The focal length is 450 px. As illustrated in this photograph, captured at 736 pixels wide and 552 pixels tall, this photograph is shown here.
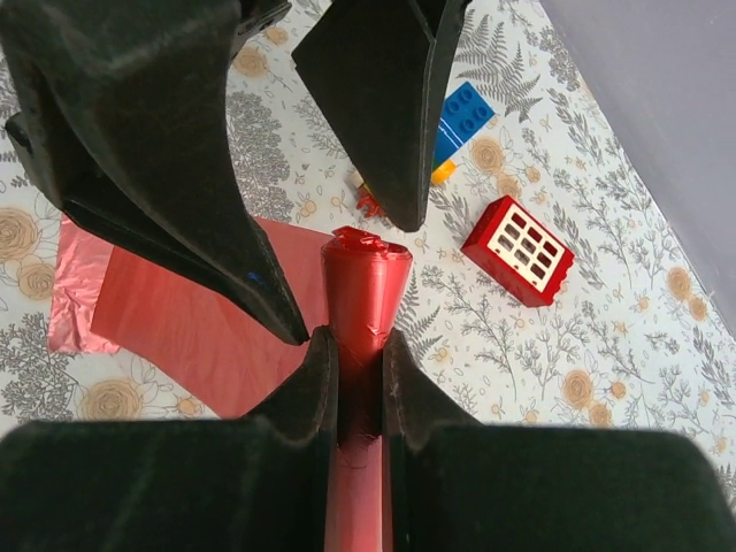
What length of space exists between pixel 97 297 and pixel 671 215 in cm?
62.2

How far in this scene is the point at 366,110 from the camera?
0.148m

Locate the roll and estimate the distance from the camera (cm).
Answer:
(366, 289), 12.2 cm

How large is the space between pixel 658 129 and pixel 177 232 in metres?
0.591

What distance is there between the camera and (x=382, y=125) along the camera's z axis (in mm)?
148

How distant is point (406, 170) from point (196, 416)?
28.4 centimetres

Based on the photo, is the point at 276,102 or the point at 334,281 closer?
the point at 334,281

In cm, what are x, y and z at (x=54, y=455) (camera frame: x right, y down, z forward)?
(-2.3, 1.3, 3.2)

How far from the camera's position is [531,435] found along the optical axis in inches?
1.32

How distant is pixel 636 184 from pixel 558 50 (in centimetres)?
18.5

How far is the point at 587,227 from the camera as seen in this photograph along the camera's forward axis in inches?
19.86

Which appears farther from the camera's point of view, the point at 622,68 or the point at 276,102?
the point at 622,68

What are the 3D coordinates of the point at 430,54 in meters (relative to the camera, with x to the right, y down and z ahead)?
(0.017, -0.061, 0.121)

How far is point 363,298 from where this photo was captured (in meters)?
0.122

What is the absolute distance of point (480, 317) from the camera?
0.444 meters

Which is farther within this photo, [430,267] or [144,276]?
[430,267]

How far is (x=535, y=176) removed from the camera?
0.490 m

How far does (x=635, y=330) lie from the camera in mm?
508

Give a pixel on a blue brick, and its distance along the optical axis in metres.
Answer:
(466, 115), 0.318 metres
